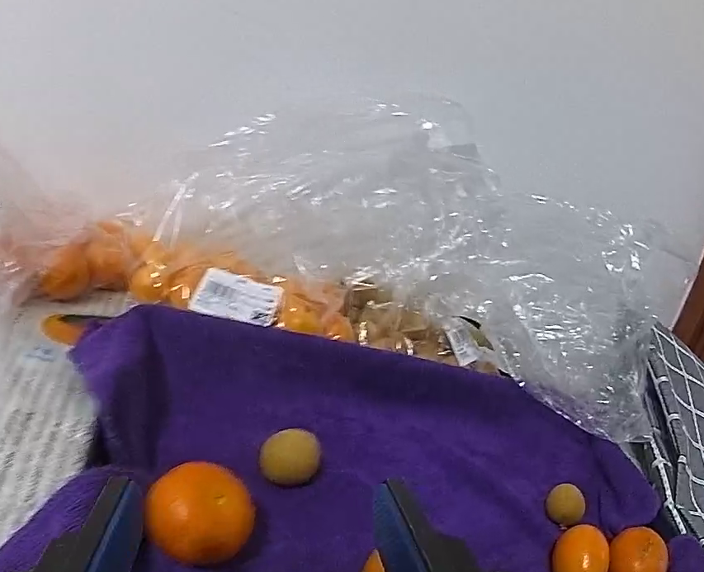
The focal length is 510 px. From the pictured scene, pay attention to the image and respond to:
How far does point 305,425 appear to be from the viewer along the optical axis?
0.272 meters

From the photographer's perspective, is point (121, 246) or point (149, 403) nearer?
point (149, 403)

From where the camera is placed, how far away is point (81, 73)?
0.360 metres

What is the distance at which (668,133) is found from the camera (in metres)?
0.535

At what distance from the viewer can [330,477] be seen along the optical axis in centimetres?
23.5

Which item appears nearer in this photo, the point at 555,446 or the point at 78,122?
the point at 555,446

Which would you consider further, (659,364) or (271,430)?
(659,364)

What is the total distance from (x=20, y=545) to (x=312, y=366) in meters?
0.201

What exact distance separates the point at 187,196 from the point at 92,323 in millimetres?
124

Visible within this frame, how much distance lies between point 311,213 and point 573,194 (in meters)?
0.314

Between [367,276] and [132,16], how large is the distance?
0.296 metres

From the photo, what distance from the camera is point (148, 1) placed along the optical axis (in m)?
0.355

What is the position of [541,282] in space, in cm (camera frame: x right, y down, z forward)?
(15.5, -0.6, 39.3)

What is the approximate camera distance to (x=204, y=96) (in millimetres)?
399

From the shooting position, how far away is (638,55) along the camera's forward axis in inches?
19.16

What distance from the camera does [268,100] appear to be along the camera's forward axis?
415 millimetres

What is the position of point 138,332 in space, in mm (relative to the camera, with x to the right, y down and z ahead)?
(-108, 22, 242)

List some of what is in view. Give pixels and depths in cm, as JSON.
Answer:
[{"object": "purple towel", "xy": [347, 412], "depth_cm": 29.8}]
